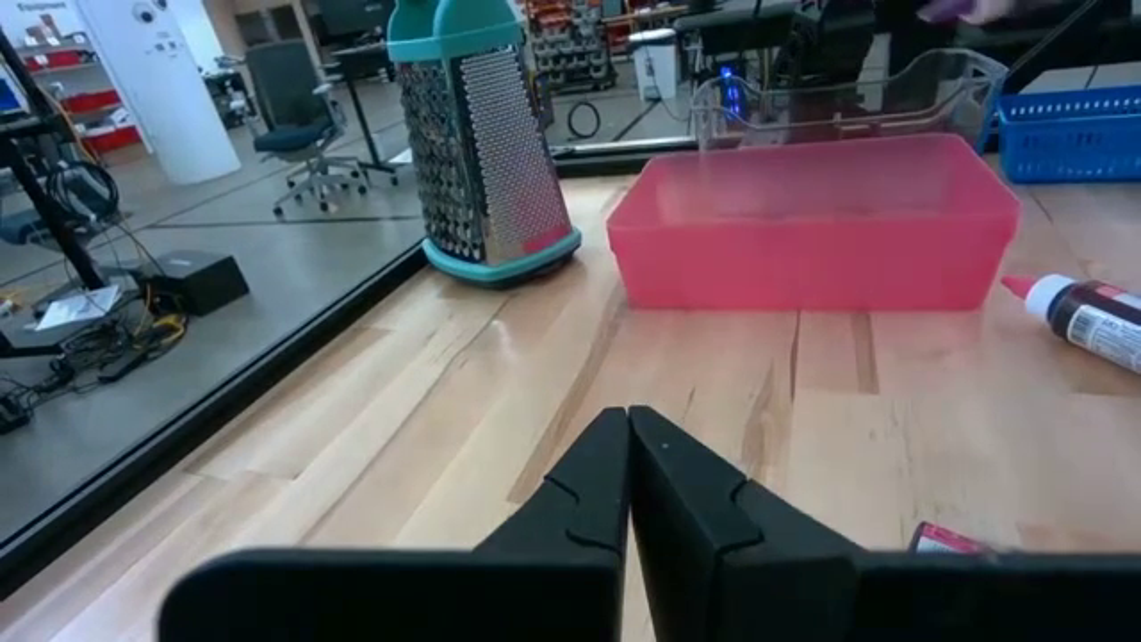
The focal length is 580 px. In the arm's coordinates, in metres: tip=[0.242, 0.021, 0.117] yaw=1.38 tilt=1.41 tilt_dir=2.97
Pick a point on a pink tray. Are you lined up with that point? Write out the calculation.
Pink tray: at (853, 223)
Where the gripper would land, going straight down: below the image
Offset right in the image ≈ 0.146 m
Offset up in the image ≈ 0.242 m
Image right, in the arm's axes = (cos(yaw), sin(yaw)) = (cos(1.38), sin(1.38)) = (0.190, 0.982)
Image up, in the arm's axes = (-sin(yaw), cos(yaw)) = (-0.982, 0.190)
Move = offset right · image right + offset up · image up = 0.146 · (0.190, 0.982) + 0.242 · (-0.982, 0.190) = (-0.210, 0.189) m
Goal = tip + move = (0.242, 0.021) + (-0.210, 0.189) = (0.032, 0.210) m
Distance to move = √((-0.210)² + 0.189²) = 0.283 m
Lined up (within 0.02 m)? 0.283 ≥ 0.02, so no
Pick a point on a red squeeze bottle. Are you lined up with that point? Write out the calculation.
Red squeeze bottle: at (1091, 312)
Where the gripper would land, going straight down: below the image
Offset right in the image ≈ 0.243 m
Offset up in the image ≈ 0.175 m
Image right, in the arm's axes = (cos(yaw), sin(yaw)) = (cos(1.38), sin(1.38)) = (0.190, 0.982)
Image up, in the arm's axes = (-sin(yaw), cos(yaw)) = (-0.982, 0.190)
Move = offset right · image right + offset up · image up = 0.243 · (0.190, 0.982) + 0.175 · (-0.982, 0.190) = (-0.126, 0.272) m
Goal = tip + move = (0.242, 0.021) + (-0.126, 0.272) = (0.116, 0.293) m
Distance to move = √((-0.126)² + 0.272²) = 0.300 m
Lined up (within 0.02 m)? 0.300 ≥ 0.02, so no
